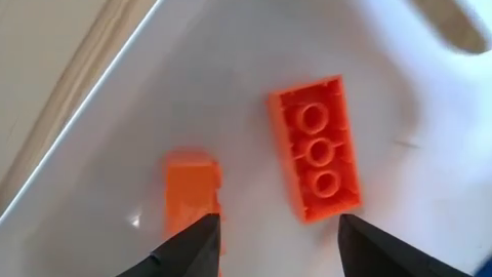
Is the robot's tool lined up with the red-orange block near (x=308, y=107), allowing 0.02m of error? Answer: no
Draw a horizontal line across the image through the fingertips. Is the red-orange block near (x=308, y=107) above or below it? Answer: above
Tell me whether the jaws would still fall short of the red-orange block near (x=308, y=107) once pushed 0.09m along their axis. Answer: no
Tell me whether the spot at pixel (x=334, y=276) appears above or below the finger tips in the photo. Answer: below
